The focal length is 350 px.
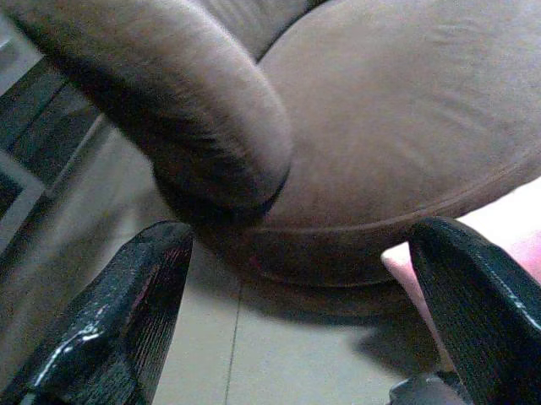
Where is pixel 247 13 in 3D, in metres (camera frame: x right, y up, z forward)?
(-0.044, 0.344, 0.626)

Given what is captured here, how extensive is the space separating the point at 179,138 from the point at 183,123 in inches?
1.24

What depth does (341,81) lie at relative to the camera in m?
0.506

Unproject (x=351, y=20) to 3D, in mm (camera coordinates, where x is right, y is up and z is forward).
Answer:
(142, 326, 615)

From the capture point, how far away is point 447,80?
1.408 ft

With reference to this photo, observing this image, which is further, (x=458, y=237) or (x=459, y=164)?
(x=459, y=164)

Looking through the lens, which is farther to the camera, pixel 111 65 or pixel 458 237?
pixel 111 65

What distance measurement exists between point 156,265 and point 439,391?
1.116ft

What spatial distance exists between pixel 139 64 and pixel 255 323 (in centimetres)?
60.8

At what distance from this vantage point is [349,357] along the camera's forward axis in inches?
25.17

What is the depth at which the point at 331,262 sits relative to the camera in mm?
472

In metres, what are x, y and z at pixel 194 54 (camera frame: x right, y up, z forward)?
(-0.069, 0.134, 0.311)

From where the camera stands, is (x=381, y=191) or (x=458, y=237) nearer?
(x=458, y=237)

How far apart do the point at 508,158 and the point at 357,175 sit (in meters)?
0.163

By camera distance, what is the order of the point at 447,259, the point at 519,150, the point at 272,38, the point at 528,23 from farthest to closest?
the point at 272,38 → the point at 528,23 → the point at 519,150 → the point at 447,259

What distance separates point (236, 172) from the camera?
1.276 ft

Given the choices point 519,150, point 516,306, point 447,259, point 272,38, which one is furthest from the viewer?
point 272,38

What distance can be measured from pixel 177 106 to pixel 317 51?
36.1 centimetres

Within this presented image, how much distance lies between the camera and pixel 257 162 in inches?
15.02

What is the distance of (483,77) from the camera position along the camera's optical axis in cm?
41.7

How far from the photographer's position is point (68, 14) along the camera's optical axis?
309 mm

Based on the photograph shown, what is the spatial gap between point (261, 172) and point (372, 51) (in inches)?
11.12

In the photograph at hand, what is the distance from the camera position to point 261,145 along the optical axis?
373 millimetres
